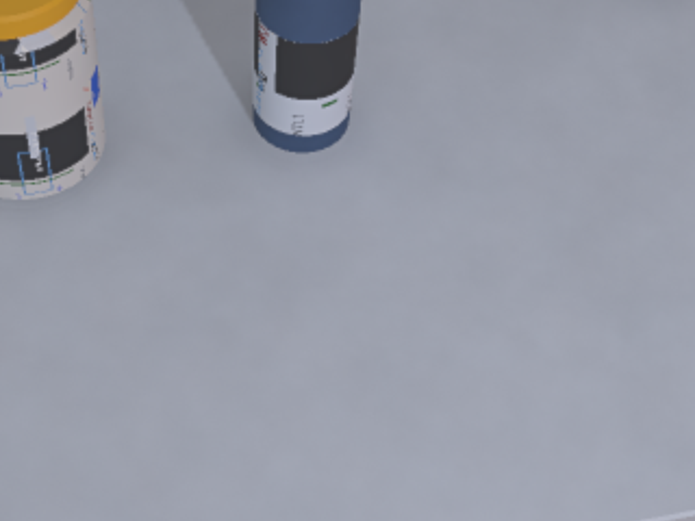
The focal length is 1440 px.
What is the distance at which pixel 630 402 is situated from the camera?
0.727m

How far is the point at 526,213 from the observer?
0.794 m

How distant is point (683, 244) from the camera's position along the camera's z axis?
789mm

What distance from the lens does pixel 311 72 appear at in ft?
2.482

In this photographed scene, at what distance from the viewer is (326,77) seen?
76.3 cm

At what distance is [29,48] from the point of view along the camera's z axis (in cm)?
68.6

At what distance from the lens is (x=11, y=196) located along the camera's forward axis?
76.8 centimetres

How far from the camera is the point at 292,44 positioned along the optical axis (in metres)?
0.741

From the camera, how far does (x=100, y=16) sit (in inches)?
33.91
